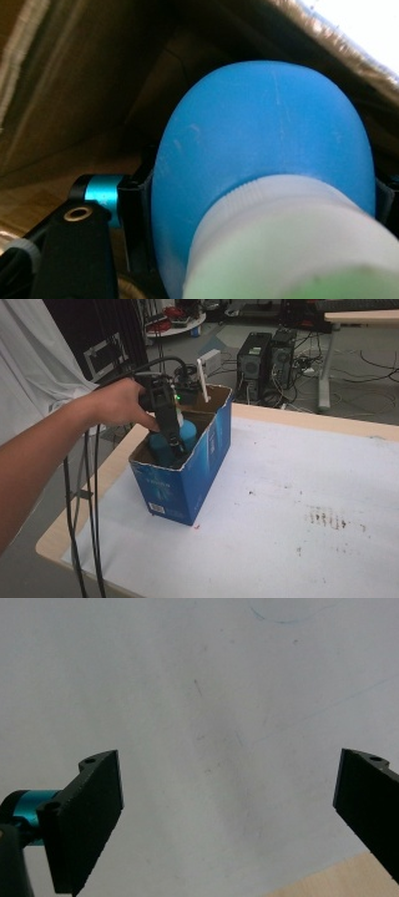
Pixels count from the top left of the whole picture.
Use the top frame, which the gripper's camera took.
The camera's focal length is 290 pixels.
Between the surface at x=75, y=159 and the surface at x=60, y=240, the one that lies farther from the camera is the surface at x=75, y=159.
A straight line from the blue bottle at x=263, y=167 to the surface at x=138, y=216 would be 4.0 cm long.
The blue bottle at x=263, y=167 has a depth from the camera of 7.4 cm.
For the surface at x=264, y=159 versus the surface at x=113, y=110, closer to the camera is the surface at x=264, y=159.
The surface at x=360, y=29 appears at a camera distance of 21.2 cm.
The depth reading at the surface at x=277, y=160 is 7.5 cm.
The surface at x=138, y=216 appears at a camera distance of 8.8 cm.
